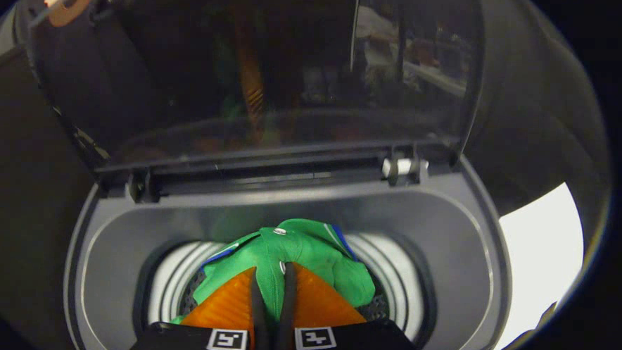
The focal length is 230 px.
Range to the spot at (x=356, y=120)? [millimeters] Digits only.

166

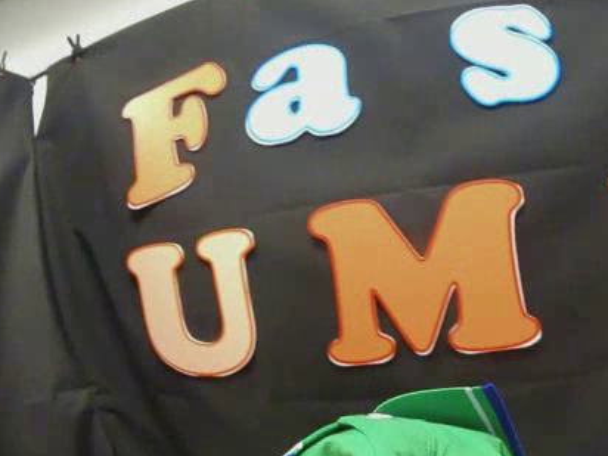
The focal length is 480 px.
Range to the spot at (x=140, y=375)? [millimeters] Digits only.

1063

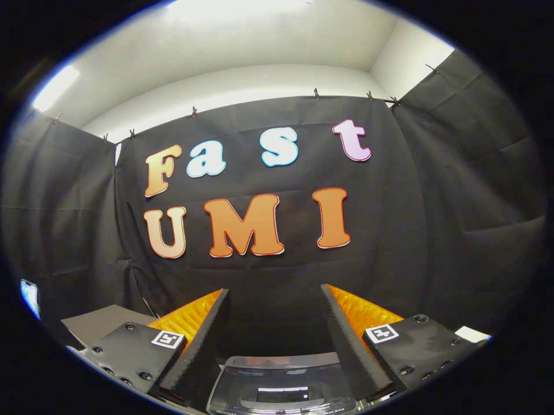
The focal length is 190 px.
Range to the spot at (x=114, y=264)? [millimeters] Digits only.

826

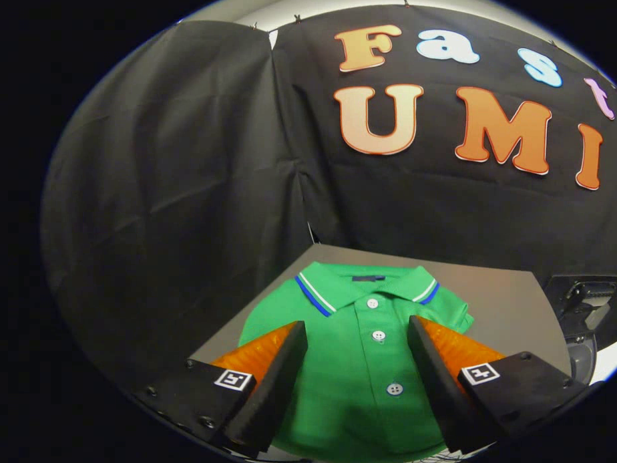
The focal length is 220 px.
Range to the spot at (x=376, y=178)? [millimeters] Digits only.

803

